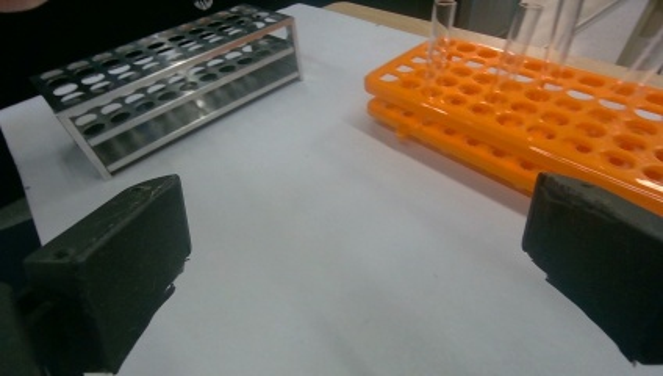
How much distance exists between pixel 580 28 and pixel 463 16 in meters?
1.147

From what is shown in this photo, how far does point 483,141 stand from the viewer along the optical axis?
251mm

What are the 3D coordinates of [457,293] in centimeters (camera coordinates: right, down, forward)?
(7.6, 6.4, 20.5)

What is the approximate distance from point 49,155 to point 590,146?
0.478m

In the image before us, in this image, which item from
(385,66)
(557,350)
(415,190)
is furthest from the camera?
(385,66)

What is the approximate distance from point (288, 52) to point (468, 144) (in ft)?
0.760

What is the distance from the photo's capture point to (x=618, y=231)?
6.2 centimetres

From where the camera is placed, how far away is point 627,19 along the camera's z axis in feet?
6.904

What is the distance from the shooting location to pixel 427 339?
18.8cm

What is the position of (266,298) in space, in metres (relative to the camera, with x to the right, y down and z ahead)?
(-0.041, 0.070, 0.214)

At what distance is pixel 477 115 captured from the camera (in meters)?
0.263

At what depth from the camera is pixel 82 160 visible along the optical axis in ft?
1.109

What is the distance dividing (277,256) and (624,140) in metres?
0.244

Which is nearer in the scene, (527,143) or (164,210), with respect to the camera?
(164,210)

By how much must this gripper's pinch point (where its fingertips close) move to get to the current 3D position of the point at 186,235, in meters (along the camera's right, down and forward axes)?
(-0.045, 0.006, -0.026)

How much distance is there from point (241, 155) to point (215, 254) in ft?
0.364

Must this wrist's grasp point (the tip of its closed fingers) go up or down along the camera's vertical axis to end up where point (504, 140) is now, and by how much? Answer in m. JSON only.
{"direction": "up", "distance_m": 0.040}

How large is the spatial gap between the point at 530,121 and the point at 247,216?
220mm

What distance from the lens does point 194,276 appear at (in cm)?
23.0

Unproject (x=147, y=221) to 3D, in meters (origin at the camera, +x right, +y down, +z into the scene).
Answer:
(-0.038, 0.007, 0.071)

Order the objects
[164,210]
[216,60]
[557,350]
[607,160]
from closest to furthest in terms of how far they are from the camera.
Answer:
1. [164,210]
2. [557,350]
3. [607,160]
4. [216,60]

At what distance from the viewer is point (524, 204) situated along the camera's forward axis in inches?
9.86

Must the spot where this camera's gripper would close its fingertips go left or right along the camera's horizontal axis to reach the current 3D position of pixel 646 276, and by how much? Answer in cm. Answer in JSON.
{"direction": "right", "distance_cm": 4.5}

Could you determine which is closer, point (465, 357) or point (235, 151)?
point (465, 357)

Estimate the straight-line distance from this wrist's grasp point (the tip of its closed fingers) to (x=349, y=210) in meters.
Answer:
0.149

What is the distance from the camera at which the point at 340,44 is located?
48.9cm

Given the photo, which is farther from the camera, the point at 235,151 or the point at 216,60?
the point at 216,60
